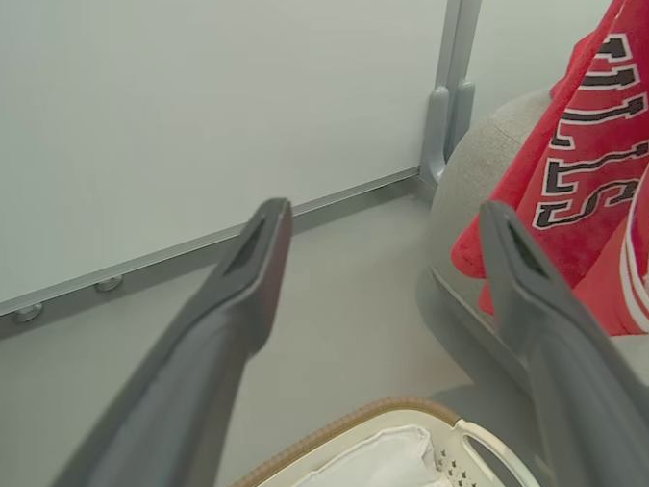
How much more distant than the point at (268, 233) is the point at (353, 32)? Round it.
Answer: Roughly 0.54 m.
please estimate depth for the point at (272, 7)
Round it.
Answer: I'd estimate 0.56 m.
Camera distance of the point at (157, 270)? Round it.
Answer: Roughly 0.77 m.
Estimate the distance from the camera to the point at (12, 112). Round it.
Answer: That's 0.49 m.
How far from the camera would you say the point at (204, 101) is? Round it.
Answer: 0.59 m, roughly.
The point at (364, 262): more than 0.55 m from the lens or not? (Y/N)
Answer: Y.
